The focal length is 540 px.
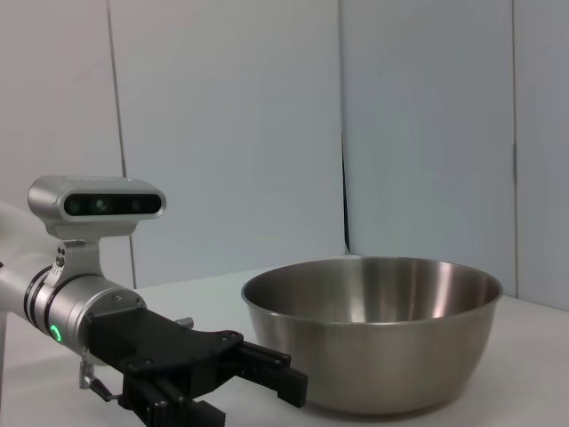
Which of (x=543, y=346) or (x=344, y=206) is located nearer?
(x=543, y=346)

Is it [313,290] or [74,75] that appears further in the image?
[74,75]

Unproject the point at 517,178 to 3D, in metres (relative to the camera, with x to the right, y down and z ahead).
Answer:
(0.287, -0.046, 0.685)

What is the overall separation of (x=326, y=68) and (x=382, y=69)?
0.423 feet

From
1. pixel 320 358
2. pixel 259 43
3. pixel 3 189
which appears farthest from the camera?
pixel 259 43

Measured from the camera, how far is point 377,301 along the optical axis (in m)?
0.552

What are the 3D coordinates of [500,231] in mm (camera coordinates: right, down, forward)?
(279, 22, 719)

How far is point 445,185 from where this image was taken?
0.802 metres

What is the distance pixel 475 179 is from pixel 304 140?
1.129 feet

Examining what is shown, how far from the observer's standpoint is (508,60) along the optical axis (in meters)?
0.675

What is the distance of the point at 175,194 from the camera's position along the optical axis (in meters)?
0.894

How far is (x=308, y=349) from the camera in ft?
1.307

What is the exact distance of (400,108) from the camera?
2.868 ft

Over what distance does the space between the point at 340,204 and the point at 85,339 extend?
0.732 metres

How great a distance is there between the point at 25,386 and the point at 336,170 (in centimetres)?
66.3

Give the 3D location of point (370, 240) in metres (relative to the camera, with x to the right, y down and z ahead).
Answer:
(0.148, 0.048, 0.999)

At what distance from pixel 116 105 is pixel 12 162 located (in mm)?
171

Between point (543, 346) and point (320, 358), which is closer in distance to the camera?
point (320, 358)

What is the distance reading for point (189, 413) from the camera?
26.8 centimetres

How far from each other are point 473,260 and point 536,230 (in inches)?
4.66

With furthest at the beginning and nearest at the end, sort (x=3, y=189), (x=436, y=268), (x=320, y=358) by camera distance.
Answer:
1. (x=3, y=189)
2. (x=436, y=268)
3. (x=320, y=358)

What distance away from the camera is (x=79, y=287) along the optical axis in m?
0.377

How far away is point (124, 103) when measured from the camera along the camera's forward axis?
84.2 centimetres
